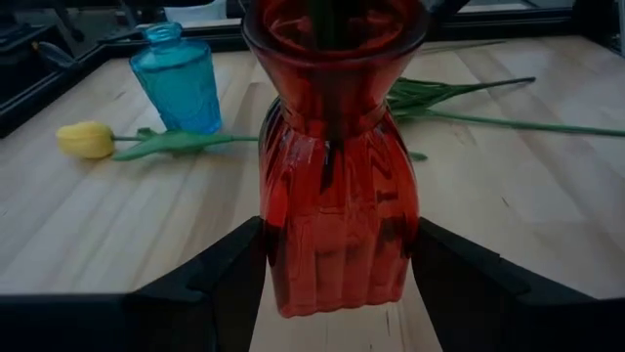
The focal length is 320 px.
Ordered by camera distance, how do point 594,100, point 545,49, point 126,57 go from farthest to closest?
1. point 126,57
2. point 545,49
3. point 594,100

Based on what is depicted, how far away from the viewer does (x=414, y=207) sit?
0.326 ft

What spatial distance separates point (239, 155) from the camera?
28.9 cm

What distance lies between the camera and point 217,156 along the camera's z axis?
0.29m

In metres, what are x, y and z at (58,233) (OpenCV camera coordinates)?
(-0.189, 0.040, 0.230)

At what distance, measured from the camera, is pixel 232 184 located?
26.0 centimetres

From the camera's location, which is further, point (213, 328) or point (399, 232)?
point (399, 232)

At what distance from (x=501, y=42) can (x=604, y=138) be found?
0.803ft

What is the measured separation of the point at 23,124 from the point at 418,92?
0.44 m

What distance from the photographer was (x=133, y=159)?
0.961ft

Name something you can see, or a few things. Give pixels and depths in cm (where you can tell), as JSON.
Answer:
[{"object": "red glass vase", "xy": [336, 196]}, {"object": "yellow tulip", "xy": [87, 139], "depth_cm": 28.3}]

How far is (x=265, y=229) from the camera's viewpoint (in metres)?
0.10

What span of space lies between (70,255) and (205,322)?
8.53 inches

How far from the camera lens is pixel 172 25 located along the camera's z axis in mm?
272

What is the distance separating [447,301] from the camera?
3.17 inches

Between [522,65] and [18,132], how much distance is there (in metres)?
0.60

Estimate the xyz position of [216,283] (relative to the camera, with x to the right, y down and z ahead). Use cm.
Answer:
(-1.9, 2.1, 6.2)
